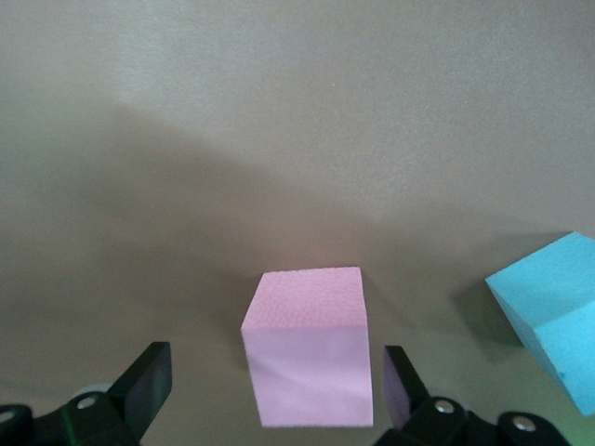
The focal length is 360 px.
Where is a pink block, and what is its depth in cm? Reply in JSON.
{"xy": [304, 327], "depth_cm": 16.6}
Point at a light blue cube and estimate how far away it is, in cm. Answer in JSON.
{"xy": [544, 293], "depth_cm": 18.8}
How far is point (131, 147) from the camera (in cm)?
21.3
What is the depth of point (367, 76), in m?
0.193
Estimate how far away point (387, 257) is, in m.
0.223
